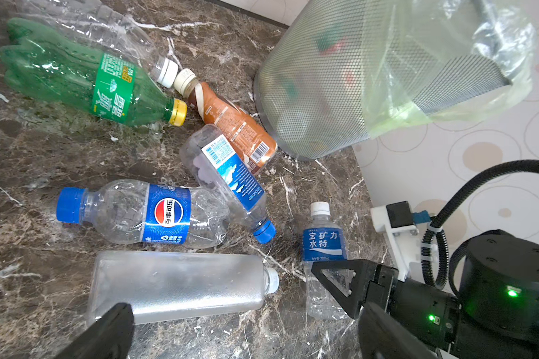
<question>How wide do my fingers need to spread to hold the green bottle seen at (56, 69)? Use cm. Just the number.</question>
<answer>5.7</answer>
<question>what is distance between the green bottle seen at (56, 69) and the brown bottle seen at (253, 144)
Use cm. Just the number.</question>
<answer>21.4</answer>
